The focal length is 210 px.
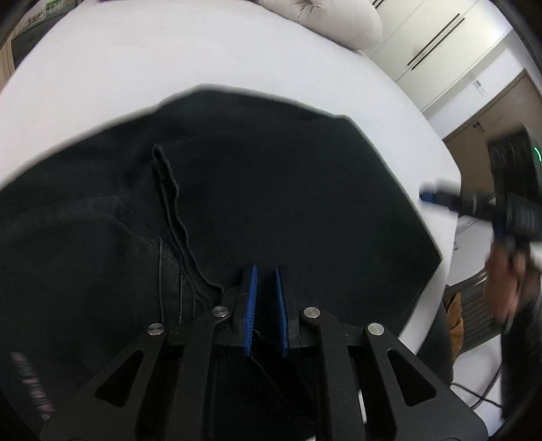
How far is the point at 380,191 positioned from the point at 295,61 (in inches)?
11.78

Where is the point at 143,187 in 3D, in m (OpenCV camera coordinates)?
(-0.068, -0.018, 0.100)

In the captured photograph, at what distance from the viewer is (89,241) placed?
7.4 cm

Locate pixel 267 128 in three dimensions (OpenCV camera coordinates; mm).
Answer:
(0, -77, 164)

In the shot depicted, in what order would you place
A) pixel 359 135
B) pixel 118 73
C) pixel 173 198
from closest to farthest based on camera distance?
1. pixel 173 198
2. pixel 118 73
3. pixel 359 135

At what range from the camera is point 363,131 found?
0.925 ft

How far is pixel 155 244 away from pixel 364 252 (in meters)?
0.145

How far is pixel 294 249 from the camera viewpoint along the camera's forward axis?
0.126 meters

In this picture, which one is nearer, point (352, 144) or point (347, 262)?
point (347, 262)

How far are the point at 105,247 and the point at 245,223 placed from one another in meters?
0.077

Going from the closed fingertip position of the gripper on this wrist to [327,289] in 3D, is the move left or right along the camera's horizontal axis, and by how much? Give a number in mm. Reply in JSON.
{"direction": "right", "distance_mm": 39}

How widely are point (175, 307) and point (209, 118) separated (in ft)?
0.426

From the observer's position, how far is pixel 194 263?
0.097m

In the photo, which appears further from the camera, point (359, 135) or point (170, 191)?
point (359, 135)

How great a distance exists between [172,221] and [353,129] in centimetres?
24.9

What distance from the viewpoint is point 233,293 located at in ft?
0.268

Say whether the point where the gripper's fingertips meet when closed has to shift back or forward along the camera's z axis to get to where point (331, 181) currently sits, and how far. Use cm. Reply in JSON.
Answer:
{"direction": "forward", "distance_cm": 4.0}

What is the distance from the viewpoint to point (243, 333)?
0.063 metres

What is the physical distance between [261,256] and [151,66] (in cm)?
23.8

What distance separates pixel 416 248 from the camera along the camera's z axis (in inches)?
7.52

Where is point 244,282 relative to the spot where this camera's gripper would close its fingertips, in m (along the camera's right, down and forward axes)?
(-0.010, -0.008, -0.042)

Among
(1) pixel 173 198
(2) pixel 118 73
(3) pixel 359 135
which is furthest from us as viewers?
(3) pixel 359 135

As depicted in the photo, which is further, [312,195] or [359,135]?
[359,135]

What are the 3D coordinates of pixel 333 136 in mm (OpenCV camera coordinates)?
(71, -90, 206)

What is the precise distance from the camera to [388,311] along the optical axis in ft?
0.460

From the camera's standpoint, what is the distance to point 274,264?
0.116 meters

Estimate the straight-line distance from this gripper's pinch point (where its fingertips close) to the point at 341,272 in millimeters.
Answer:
52
